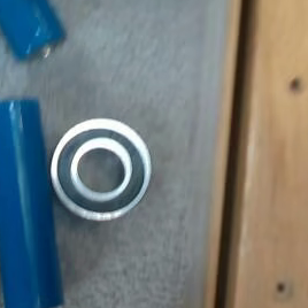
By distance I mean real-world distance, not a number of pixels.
Prompt: How far from point (184, 291) is point (176, 152)? Round it.
Response: About 2in.

Prompt: How far from point (107, 216) is point (224, 146)? Round it.
Response: About 2in.

Prompt: How far from point (291, 300) is point (137, 231)? Round it.
Response: About 2in.

Prompt: Find the distance between point (184, 291) and the camera. Round it.
Response: About 9in.

Prompt: At what distance from the camera does point (137, 231) appear? Round it.
Response: About 9in.

Prompt: depth from camera for point (224, 146)
Round it.
Response: About 9in.

Prompt: Give the depth of point (176, 152) relative to the camera. Round it.
Response: About 9in.

